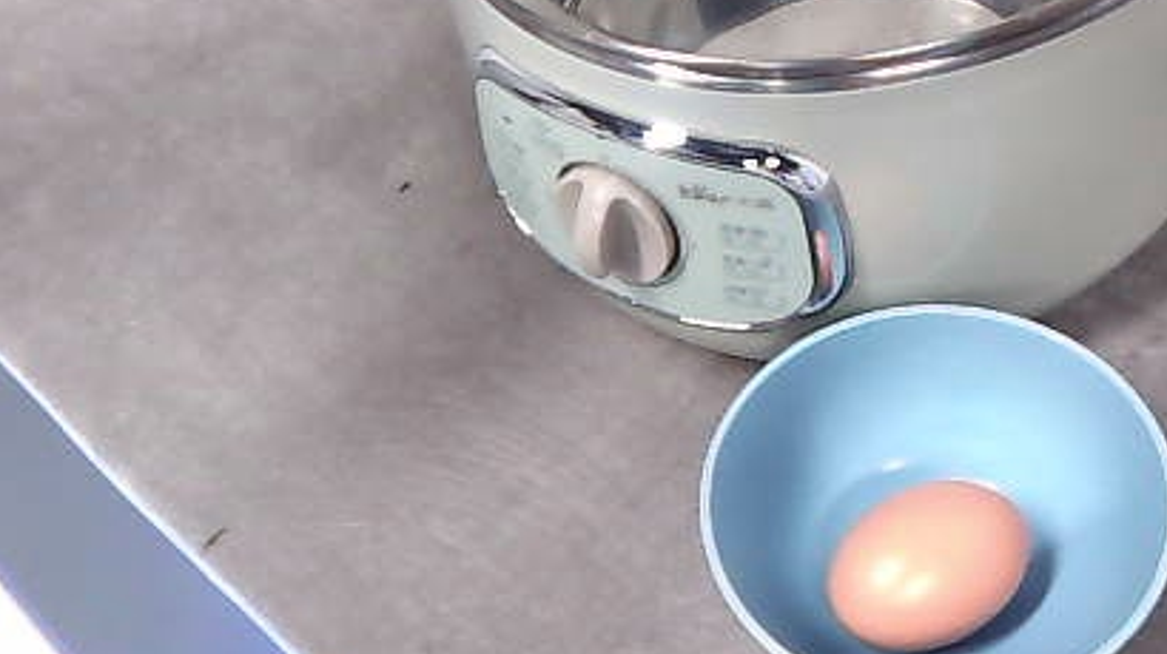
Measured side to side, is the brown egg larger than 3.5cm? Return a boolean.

True

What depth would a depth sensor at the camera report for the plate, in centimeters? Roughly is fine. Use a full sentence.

From the lens, the plate is about 37cm away.

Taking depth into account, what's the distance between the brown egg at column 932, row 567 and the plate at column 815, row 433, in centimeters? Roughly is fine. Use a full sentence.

Going straight from the brown egg to the plate covers 6cm.

